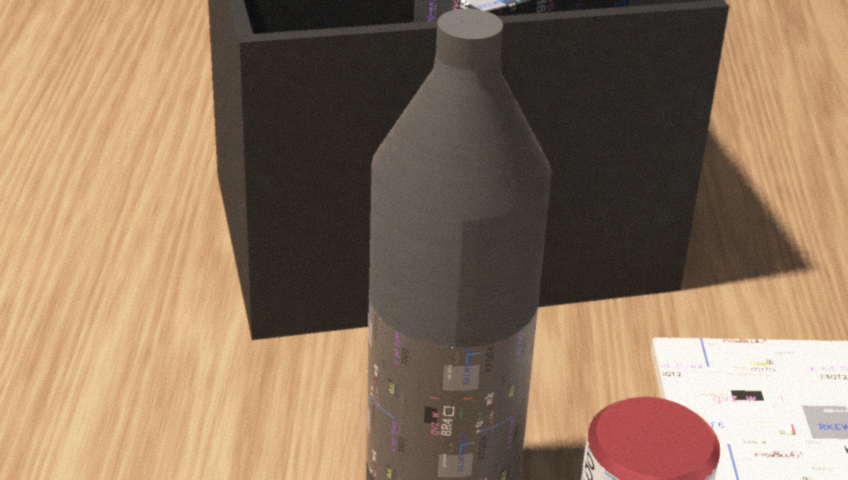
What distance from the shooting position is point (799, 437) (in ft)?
2.959

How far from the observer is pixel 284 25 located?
106.2cm

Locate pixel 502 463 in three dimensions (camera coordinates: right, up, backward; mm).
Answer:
(42, -120, -798)

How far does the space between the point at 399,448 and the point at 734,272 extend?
36.8cm

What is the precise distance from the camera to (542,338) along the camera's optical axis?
98.9cm

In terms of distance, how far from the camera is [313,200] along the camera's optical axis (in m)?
0.923

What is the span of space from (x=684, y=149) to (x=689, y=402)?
0.165m

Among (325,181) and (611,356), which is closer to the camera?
(325,181)

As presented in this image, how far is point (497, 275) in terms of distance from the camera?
0.715 metres

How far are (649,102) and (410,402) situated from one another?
0.935ft

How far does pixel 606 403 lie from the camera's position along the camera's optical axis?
0.938 metres

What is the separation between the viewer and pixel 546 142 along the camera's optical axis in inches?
36.89

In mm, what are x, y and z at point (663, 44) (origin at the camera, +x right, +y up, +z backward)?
(147, 120, -914)

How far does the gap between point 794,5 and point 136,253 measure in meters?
0.699

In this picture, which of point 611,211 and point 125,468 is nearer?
point 125,468

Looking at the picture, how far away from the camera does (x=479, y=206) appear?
27.18 inches

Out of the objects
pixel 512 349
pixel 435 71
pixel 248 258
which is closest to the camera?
pixel 435 71

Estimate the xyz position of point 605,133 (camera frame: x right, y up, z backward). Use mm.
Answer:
(115, 68, -943)

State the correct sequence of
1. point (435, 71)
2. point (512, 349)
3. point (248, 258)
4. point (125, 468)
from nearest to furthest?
1. point (435, 71)
2. point (512, 349)
3. point (125, 468)
4. point (248, 258)

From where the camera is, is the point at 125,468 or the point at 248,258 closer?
the point at 125,468

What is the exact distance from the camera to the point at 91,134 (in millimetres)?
1176

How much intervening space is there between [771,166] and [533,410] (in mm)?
359

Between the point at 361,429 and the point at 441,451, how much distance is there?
0.466ft
